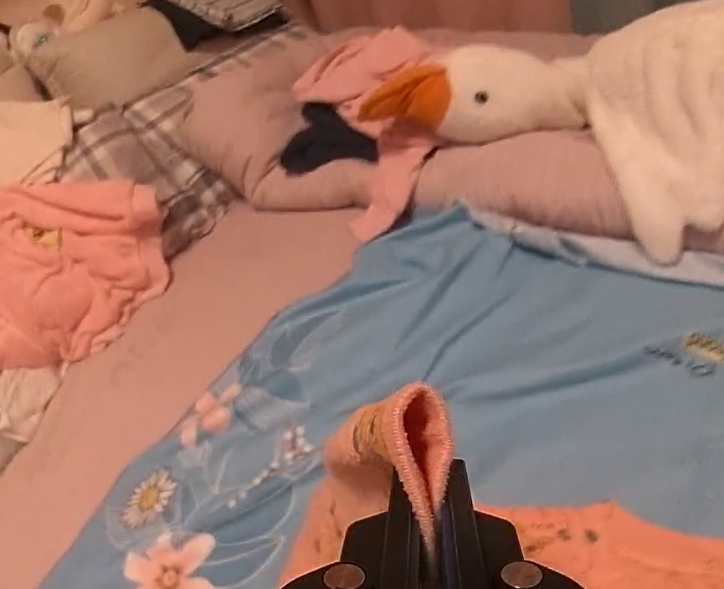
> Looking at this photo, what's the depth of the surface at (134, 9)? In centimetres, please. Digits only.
115.2
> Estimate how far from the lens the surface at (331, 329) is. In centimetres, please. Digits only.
53.6
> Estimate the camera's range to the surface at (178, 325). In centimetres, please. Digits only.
67.6
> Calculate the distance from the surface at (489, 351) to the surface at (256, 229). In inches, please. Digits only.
20.2
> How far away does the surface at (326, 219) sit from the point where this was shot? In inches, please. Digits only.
30.9
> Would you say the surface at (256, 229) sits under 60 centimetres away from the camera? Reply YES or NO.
NO.
